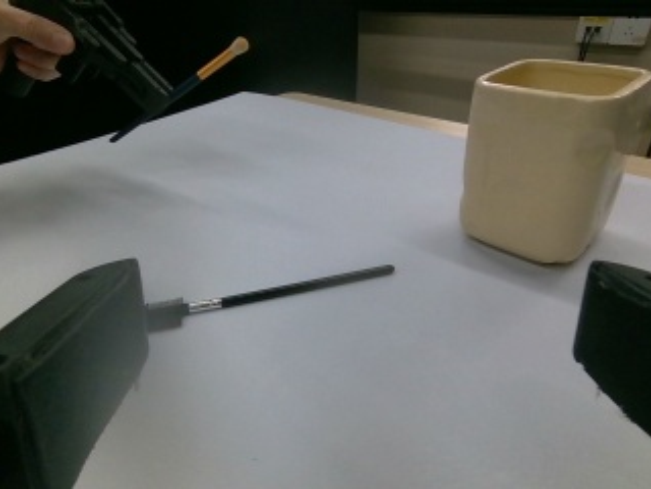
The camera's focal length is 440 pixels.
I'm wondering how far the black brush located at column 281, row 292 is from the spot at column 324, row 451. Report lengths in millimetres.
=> 112 mm
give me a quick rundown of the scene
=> A pale table holds a cream squarish mug on the right and a thin dark-handled brush lying near the middle. At the upper left, a hand and a black gripper-like device are by another brush with an orange-gold section. Dark gripper jaws show at the lower left and right edges, and there's a wall socket in the background.
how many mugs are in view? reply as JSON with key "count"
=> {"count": 1}
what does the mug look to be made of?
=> glazed ceramic
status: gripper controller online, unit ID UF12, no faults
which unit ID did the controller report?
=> UF12
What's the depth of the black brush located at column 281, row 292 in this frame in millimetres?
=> 284 mm
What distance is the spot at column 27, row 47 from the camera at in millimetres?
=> 353 mm
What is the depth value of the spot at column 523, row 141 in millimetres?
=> 256 mm
